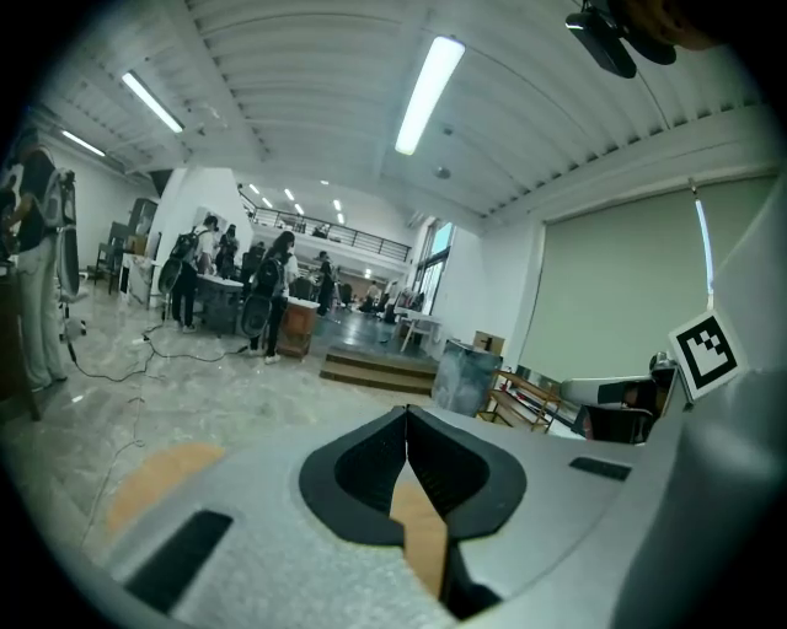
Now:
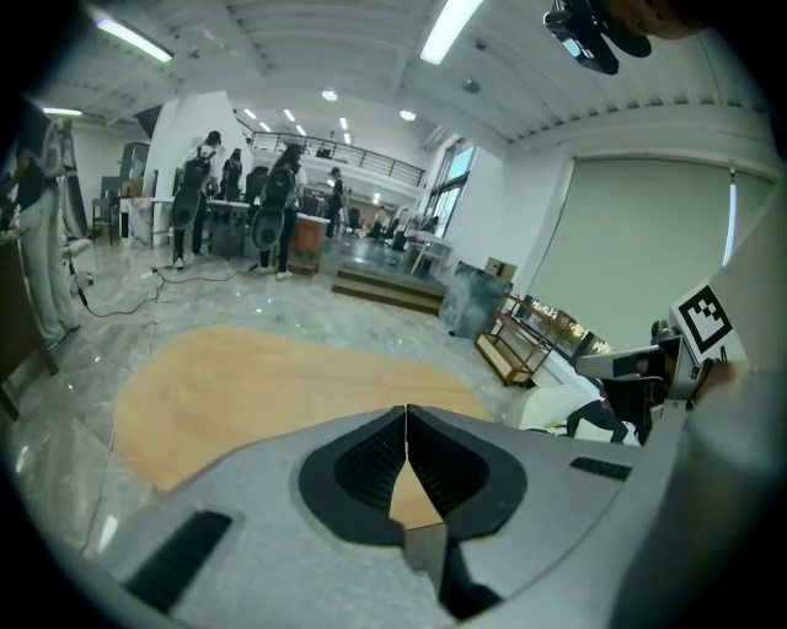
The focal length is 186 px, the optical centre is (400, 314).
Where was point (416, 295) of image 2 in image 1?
[407, 375]
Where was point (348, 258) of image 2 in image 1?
[338, 339]
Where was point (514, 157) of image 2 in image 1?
[489, 232]
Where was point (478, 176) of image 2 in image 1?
[458, 251]
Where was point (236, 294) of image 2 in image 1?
[223, 378]
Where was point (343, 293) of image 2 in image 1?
[332, 378]
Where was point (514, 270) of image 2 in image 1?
[502, 343]
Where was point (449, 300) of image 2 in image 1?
[440, 380]
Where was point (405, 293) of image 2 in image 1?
[395, 374]
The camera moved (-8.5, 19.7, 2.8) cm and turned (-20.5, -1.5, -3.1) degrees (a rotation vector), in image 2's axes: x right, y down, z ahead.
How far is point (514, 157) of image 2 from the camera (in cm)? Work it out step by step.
Same point in image 1: (489, 232)
Lens distortion: too large to triangulate
Depth ≈ 202.8 cm
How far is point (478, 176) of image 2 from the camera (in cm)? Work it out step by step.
Same point in image 1: (458, 251)
Lens distortion: too large to triangulate
Depth ≈ 287.5 cm
